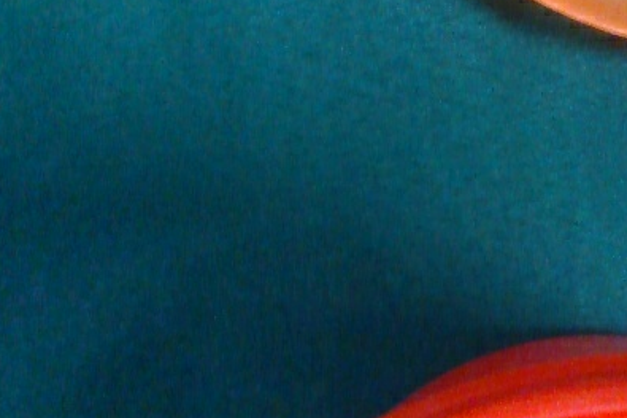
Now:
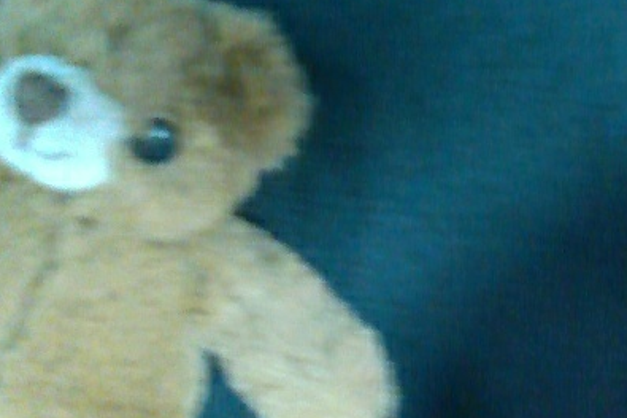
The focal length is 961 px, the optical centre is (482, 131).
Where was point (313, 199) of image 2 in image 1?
out of view
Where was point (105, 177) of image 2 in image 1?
out of view
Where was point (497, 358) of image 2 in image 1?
out of view
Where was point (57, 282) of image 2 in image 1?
out of view
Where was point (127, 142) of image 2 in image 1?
out of view
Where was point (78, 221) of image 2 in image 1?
out of view
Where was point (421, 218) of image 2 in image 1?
out of view
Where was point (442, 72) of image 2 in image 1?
out of view
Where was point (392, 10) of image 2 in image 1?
out of view
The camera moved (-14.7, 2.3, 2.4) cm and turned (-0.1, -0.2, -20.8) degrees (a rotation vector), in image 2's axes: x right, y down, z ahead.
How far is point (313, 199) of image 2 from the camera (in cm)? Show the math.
Same point in image 1: out of view, so can't triangulate
Depth by eye ≈ 20.8 cm
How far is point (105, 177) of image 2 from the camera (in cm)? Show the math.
Same point in image 1: out of view, so can't triangulate
Depth by eye ≈ 16.7 cm
